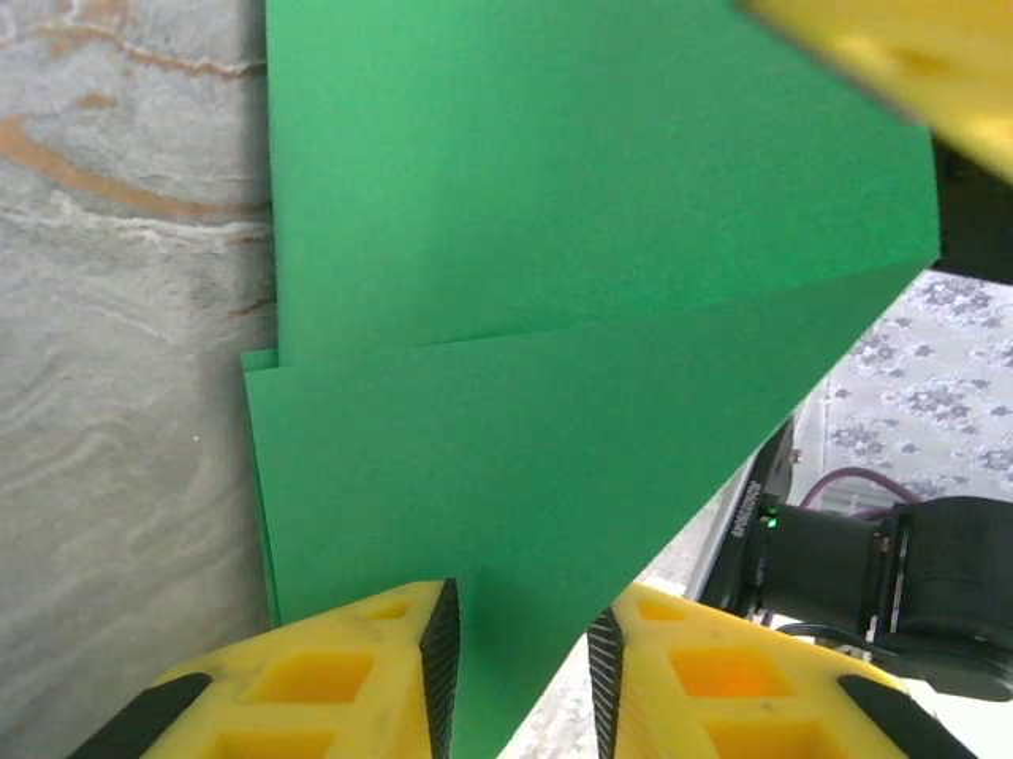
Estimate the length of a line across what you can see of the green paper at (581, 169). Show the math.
Actual span ≈ 7.4 cm
Opposite edges: (272, 182), (930, 155)
Span in pixels = √((930 − 272)² + (182 − 155)²) = 659 px
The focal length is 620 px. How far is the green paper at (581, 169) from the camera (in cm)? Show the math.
Distance from the camera = focal length × actual span ÷ span in pixels = 620 × 7.4 ÷ 659 = 7.0 cm
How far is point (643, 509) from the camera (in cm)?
7.3
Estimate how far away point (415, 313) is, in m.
0.081
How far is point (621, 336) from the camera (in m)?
0.070
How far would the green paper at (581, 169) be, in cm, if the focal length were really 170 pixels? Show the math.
Distance from the camera = focal length × actual span ÷ span in pixels = 170 × 7.4 ÷ 659 = 1.9 cm
